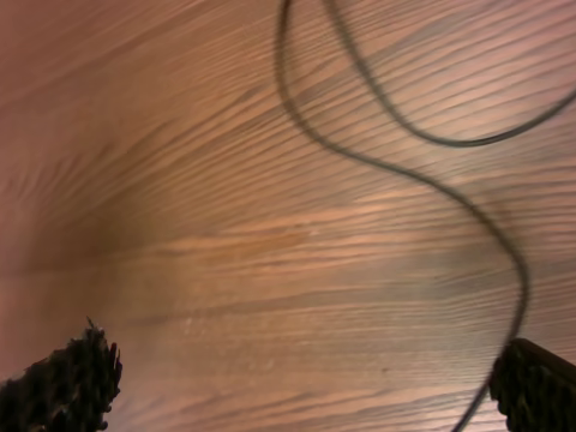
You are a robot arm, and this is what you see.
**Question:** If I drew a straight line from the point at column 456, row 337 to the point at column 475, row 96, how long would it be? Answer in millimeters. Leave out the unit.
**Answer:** 186

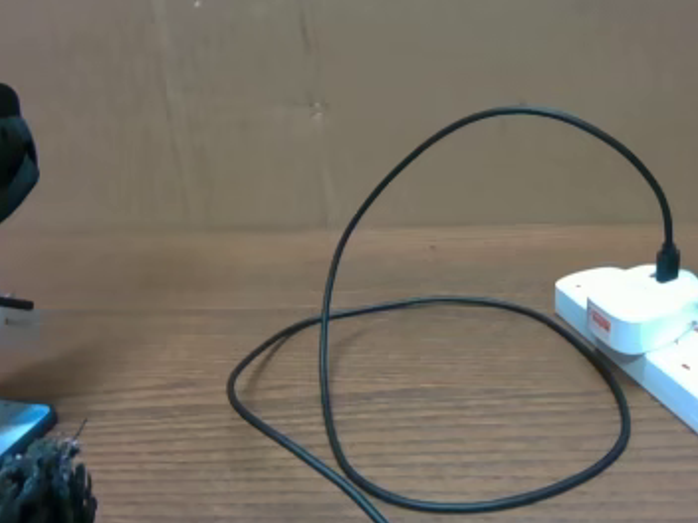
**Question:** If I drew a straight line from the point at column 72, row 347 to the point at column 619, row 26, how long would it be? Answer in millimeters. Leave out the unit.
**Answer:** 509

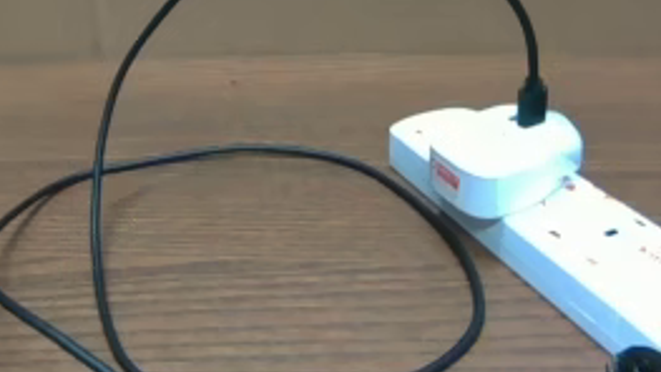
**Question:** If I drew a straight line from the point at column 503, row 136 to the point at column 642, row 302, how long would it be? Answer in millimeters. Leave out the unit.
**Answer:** 96

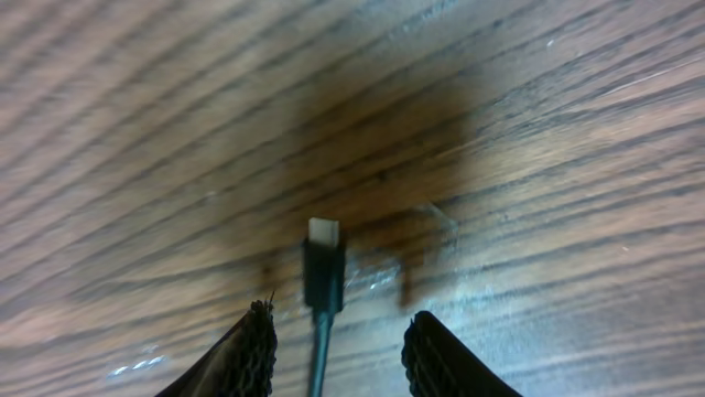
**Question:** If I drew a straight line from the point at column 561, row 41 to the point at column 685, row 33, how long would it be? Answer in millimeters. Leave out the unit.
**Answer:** 26

